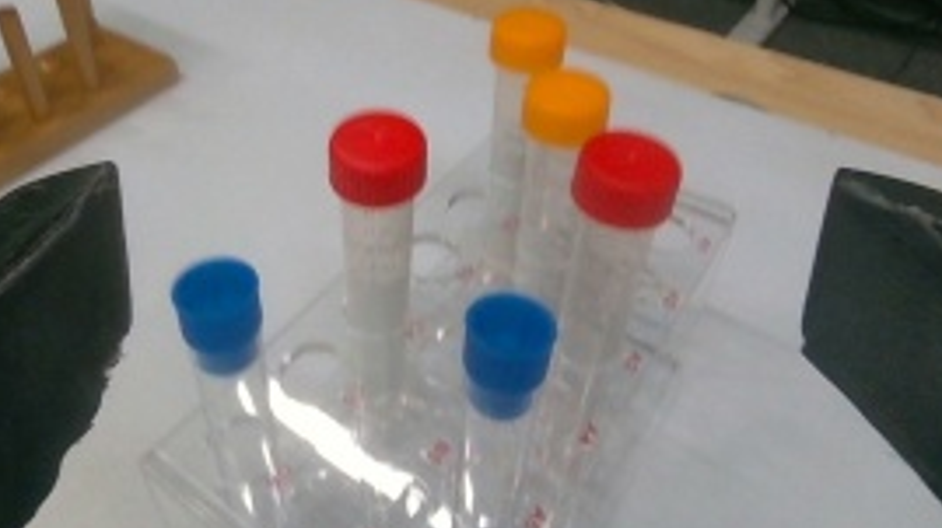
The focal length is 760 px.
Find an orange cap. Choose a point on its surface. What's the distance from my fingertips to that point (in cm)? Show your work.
Where the fingertips would meet: pixel (447, 201), depth: about 11.2 cm
Orange cap: pixel (527, 26), depth: about 20.8 cm
Ahead = object depth - fingertip depth = 20.8 - 11.2 = 9.6 cm
Right of the fingertips: about 2.9 cm
Down from the fingertips: about -4.2 cm
Straight-line distance = sqrt(ahead^2 + right^2 + down^2) = sqrt(9.6^2 + 2.9^2 + (-4.2)^2) = 10.9 cm
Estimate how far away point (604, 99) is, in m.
0.181
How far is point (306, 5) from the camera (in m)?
0.477
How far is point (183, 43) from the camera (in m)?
0.444
